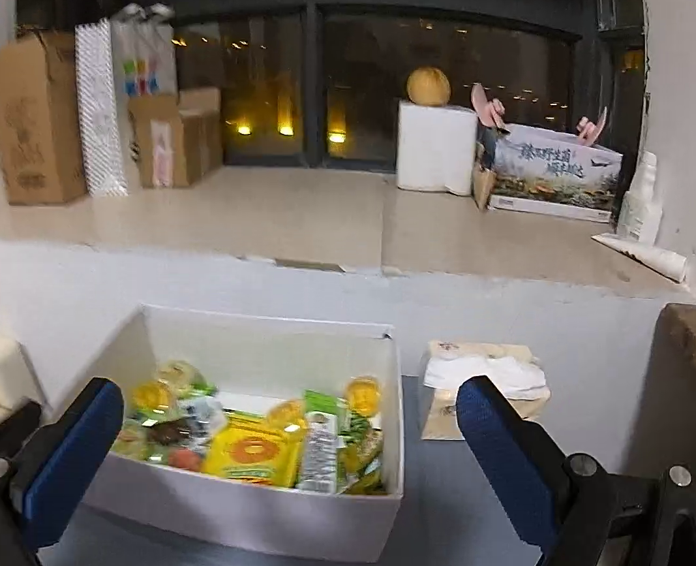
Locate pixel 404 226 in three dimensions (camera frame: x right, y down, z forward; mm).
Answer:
(93, -90, 643)

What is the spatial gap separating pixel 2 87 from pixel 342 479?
1005mm

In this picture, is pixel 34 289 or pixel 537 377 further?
pixel 34 289

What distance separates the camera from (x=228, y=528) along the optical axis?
0.268m

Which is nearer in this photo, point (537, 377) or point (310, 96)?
point (537, 377)

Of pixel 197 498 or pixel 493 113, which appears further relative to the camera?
pixel 493 113

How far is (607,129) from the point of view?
68.1cm

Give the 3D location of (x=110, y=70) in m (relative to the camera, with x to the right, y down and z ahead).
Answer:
(-0.471, -0.436, 0.630)

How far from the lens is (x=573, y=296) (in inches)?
19.59

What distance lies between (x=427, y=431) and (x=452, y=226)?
0.364m

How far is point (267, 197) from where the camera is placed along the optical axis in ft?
2.454

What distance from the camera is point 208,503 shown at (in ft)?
0.815

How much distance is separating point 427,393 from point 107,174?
0.775m

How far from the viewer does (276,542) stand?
27.3cm

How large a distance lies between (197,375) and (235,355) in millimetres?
62

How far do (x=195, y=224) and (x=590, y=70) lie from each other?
0.992m

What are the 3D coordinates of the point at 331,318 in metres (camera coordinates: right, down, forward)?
(-0.023, 0.048, 0.542)

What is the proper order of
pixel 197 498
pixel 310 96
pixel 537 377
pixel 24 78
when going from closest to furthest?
pixel 197 498, pixel 537 377, pixel 24 78, pixel 310 96

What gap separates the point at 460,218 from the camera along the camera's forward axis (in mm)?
693

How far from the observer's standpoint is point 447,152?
0.776 meters

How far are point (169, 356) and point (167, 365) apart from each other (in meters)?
0.016

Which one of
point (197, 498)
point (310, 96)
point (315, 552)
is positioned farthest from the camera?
point (310, 96)

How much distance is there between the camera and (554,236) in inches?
25.49
